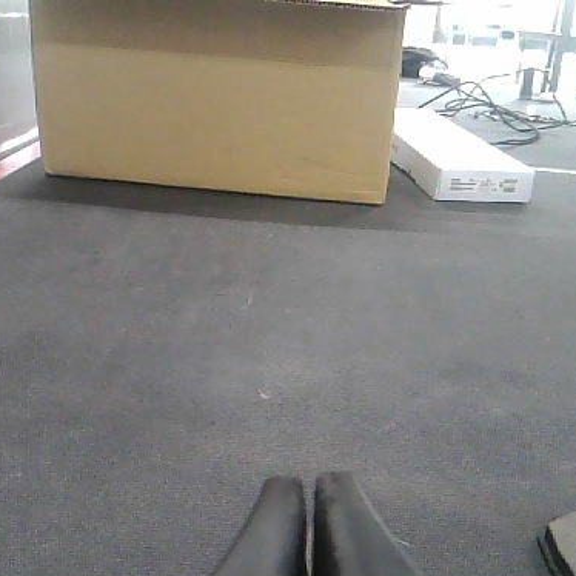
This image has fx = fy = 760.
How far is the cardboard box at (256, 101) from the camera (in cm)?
95.7
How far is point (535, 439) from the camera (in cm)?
48.1
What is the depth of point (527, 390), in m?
0.542
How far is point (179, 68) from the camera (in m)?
0.943
